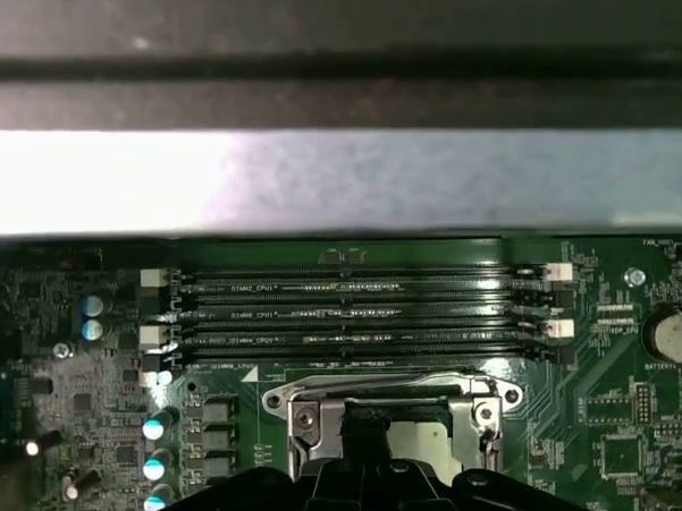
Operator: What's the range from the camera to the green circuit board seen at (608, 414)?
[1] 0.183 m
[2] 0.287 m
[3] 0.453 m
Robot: 1
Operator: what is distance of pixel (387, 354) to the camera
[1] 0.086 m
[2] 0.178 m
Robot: 2
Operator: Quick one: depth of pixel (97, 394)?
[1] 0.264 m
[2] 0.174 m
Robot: 2
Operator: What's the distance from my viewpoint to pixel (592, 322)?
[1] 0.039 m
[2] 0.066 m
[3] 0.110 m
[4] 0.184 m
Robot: 4
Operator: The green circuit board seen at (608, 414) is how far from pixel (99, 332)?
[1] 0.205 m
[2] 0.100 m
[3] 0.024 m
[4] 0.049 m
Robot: 1
